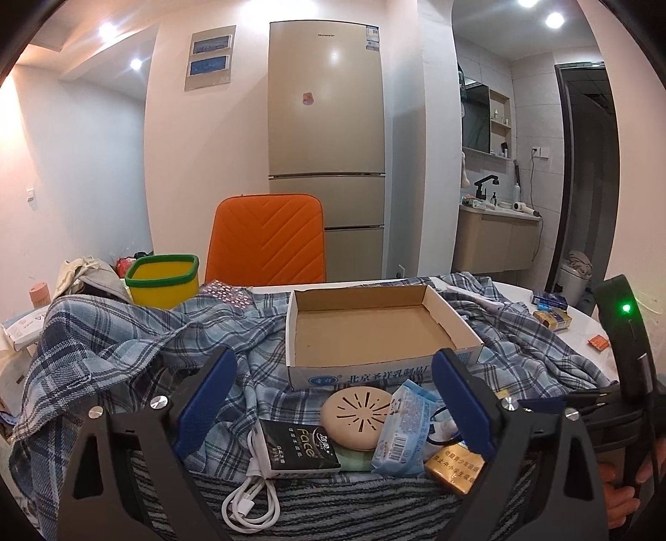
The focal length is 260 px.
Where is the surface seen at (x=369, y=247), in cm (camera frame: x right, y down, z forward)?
(18.1, -14.6, 120.9)

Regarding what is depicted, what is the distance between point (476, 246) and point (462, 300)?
1151mm

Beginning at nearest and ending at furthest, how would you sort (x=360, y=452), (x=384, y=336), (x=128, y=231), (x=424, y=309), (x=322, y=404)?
1. (x=360, y=452)
2. (x=322, y=404)
3. (x=384, y=336)
4. (x=424, y=309)
5. (x=128, y=231)

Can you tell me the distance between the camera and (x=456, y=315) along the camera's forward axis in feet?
1.12

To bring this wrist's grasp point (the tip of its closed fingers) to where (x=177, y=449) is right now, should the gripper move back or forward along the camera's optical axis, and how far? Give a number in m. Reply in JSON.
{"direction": "back", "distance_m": 0.078}

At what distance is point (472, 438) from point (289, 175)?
110.2cm

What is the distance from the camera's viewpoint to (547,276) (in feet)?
4.87

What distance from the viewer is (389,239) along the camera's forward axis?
1.76m

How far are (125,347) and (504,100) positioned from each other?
256.9 cm

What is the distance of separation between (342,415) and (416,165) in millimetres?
1360

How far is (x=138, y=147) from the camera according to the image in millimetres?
2300

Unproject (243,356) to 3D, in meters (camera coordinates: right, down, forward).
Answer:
(-0.110, 0.097, 0.293)

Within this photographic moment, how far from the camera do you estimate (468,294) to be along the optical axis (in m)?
0.44

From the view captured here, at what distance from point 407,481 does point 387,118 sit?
71.12 inches

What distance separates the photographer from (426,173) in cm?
118.0

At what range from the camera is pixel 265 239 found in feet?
2.31

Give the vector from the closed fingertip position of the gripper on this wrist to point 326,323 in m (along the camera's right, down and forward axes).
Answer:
(-0.007, 0.037, 0.267)

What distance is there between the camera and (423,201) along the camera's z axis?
4.108 ft

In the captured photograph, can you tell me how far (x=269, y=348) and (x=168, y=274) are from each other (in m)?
0.26

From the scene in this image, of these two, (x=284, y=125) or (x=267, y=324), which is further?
(x=284, y=125)

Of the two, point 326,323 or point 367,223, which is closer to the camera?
point 326,323

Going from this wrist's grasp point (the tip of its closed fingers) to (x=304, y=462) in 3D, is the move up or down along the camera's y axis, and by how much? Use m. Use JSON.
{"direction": "down", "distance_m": 0.102}

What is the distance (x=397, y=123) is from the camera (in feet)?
4.53

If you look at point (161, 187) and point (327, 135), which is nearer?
point (327, 135)

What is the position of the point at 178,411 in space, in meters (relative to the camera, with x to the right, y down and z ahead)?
(-0.049, 0.043, 0.063)

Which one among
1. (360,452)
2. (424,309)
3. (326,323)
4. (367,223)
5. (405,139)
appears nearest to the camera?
(360,452)

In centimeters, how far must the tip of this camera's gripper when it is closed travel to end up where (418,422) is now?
11.3
